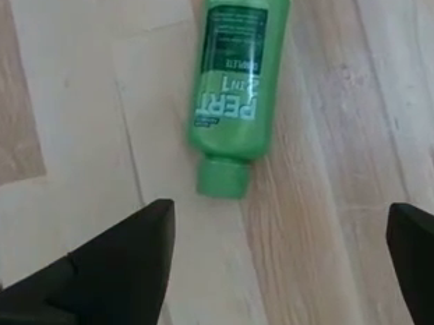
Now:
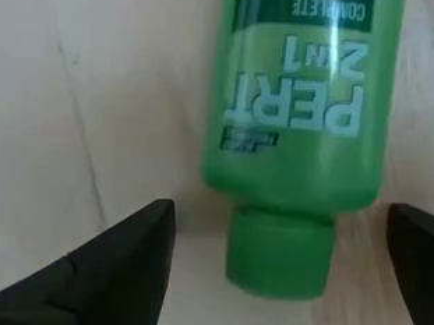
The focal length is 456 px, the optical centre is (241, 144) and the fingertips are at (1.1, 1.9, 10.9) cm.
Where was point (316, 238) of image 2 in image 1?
[240, 169]
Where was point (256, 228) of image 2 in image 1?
[211, 163]
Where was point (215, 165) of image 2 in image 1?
[192, 134]
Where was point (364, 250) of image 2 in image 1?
[271, 187]
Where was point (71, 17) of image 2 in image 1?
[123, 66]
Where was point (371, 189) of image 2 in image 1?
[264, 146]
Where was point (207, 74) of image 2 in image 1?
[190, 95]
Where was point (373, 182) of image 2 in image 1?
[265, 142]
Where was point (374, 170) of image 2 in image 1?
[265, 137]
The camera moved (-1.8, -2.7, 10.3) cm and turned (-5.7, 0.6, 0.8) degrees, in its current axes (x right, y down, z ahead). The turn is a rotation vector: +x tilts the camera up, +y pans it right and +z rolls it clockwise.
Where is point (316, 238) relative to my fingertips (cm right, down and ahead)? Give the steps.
Same point in image 1: (240, 169)
Lens distortion: small
Corrected for the turn = (240, 169) rotated by (5.7, -0.6, -0.8) degrees = (235, 124)
Disparity in y = 124 - 238 = -114 px
Pixels from centre = 124 - 144 = -20 px
Depth = (focal length · move down - pixels from centre · move ahead) / disparity = (456 · (-2.7) - (-20) · 10.3) / (-114) = (-1231.2 - (-206)) / (-114) = -1025.2 / (-114) = 9.0 cm
Right of the camera = (x - centre x) · depth / focal length = (316 - 241) · 9.0 / 456 = 1.5 cm
Down from the camera = (y - centre y) · depth / focal length = (238 - 144) · 9.0 / 456 = 1.9 cm
Offset = (right, down, depth) - fingertips = (1.5, 1.9, 9.0) - (1.1, 1.9, 10.9) = (0.4, 0.0, -1.9) cm
Is that point where the fingertips would close? yes
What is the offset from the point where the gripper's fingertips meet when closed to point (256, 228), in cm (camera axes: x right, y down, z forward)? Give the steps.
Same point in image 1: (211, 163)
Lens distortion: small
Corrected for the turn = (211, 163) rotated by (5.7, -0.6, -0.8) degrees = (206, 118)
Disparity in y = 118 - 228 = -110 px
Pixels from centre = 118 - 144 = -26 px
Depth = (focal length · move down - pixels from centre · move ahead) / disparity = (456 · (-2.7) - (-26) · 10.3) / (-110) = (-1231.2 - (-267.8)) / (-110) = -963.4 / (-110) = 8.8 cm
Right of the camera = (x - centre x) · depth / focal length = (256 - 241) · 8.8 / 456 = 0.3 cm
Down from the camera = (y - centre y) · depth / focal length = (228 - 144) · 8.8 / 456 = 1.6 cm
Offset = (right, down, depth) - fingertips = (0.3, 1.6, 8.8) - (1.1, 1.9, 10.9) = (-0.8, -0.3, -2.1) cm
Is that point where the fingertips would close? yes
